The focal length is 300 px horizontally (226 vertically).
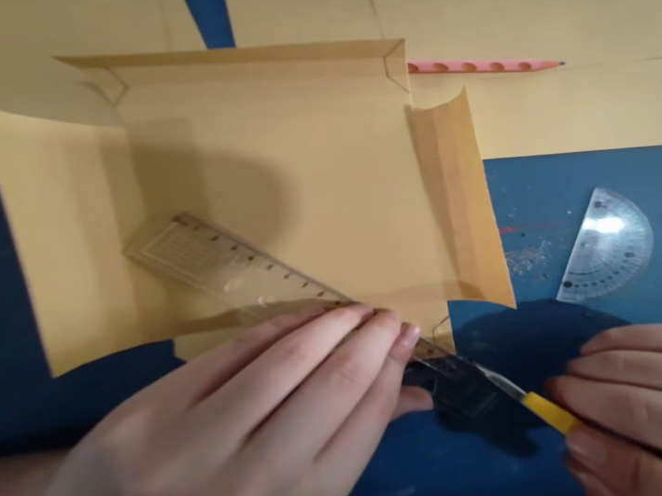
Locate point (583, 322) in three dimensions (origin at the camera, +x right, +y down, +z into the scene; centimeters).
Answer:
(14.0, 6.0, 14.1)

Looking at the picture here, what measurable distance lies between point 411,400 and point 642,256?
163 millimetres

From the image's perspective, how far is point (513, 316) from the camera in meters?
0.15

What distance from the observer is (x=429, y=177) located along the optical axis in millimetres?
142

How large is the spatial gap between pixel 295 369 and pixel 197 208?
0.359ft

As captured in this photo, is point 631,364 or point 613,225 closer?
point 631,364

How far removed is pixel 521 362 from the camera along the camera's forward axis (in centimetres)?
15.3

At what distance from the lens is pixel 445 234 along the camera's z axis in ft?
0.47

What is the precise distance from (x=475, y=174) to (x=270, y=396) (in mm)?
129

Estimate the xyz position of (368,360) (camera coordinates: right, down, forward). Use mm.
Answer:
(15, 56, 120)

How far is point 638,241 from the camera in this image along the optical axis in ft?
0.41

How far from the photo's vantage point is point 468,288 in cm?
14.4

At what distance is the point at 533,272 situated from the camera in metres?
0.14

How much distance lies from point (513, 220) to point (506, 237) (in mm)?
13

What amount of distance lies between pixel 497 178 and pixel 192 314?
0.578ft

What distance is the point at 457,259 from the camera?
144 mm

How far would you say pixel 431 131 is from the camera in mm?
136

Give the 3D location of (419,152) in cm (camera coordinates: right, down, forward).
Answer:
(4.3, -6.4, 14.2)

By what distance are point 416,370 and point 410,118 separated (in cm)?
17.6
